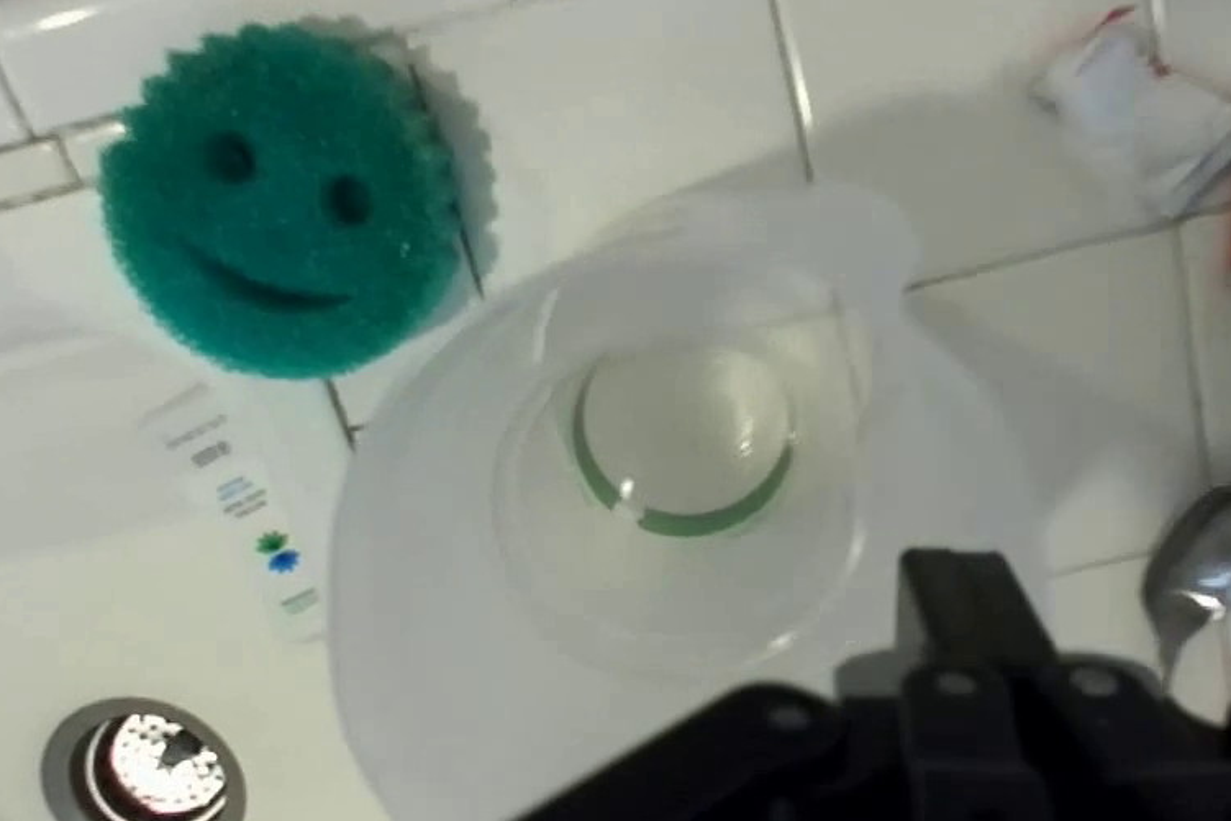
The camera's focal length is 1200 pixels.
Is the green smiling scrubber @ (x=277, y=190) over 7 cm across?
yes
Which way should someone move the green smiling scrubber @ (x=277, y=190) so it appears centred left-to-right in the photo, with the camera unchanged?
right
